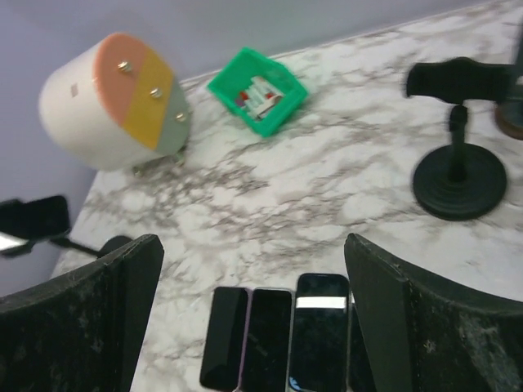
Horizontally in the photo, is the path from the stand @ (460, 179) to the black phone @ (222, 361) to the right or to the left?
Left

In the image, is the black phone up or down from the stand @ (460, 179)?
Down

